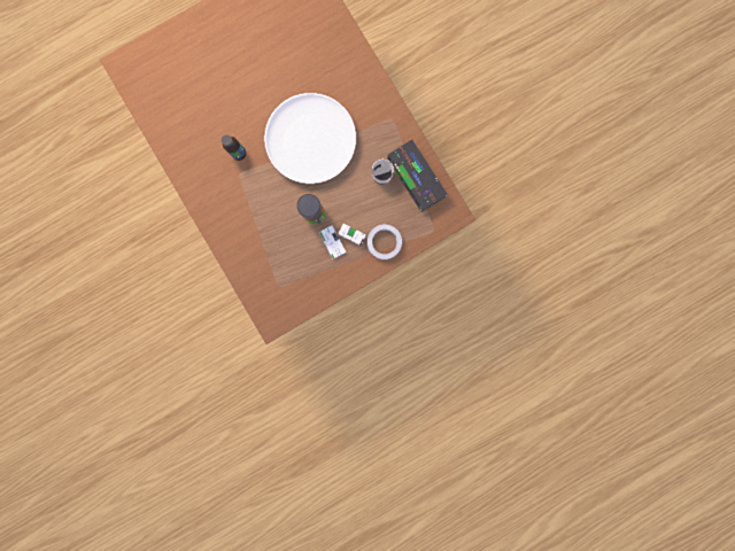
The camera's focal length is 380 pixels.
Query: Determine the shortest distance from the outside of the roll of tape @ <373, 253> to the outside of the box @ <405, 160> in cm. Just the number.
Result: 9.5
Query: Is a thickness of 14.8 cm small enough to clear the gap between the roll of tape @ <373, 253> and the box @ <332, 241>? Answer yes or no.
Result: No.
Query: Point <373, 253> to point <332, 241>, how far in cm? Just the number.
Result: 13.0
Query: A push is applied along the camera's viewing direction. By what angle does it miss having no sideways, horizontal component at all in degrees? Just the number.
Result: 2
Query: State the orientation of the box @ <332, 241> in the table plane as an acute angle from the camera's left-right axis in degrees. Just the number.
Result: 62
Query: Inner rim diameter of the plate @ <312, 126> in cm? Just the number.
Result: 26.6
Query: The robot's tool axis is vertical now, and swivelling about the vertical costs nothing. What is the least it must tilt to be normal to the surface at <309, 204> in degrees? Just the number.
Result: 0
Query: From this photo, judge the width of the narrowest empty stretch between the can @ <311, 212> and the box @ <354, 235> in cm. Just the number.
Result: 6.4
